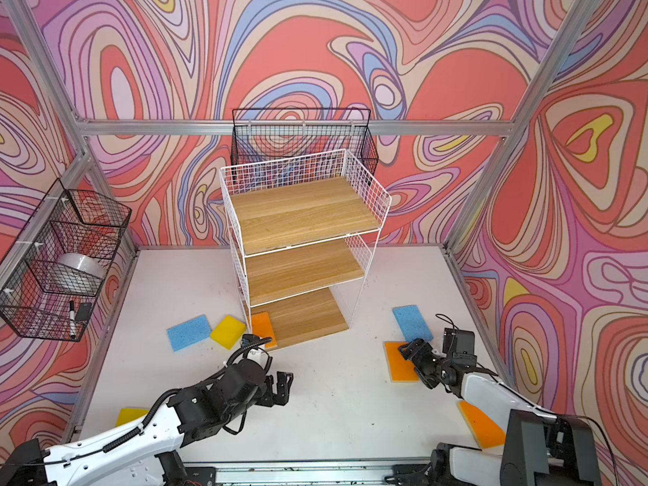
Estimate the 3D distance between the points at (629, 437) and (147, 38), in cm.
132.2
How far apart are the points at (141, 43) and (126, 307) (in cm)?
73.6
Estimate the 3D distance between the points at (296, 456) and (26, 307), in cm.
68.7
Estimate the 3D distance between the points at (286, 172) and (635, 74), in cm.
68.5
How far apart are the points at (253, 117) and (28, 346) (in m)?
0.80
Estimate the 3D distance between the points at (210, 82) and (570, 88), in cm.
86.4
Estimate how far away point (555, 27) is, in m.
0.78
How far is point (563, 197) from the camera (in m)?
0.79
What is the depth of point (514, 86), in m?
0.86
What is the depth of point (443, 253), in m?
1.26
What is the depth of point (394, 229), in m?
1.24
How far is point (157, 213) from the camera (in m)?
1.15
